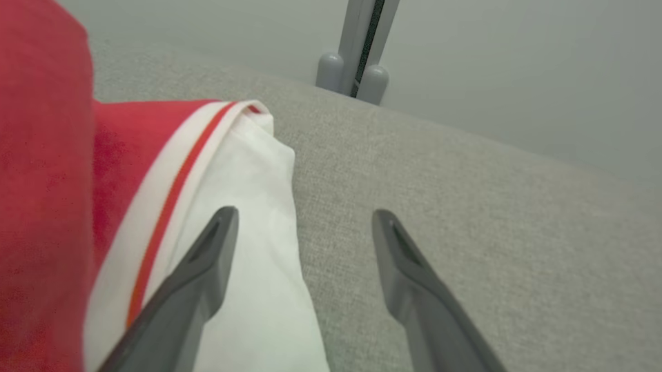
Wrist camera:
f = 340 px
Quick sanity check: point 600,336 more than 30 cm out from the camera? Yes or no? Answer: no
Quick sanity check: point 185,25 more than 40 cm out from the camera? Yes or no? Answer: yes
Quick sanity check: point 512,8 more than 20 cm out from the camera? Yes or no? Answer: yes
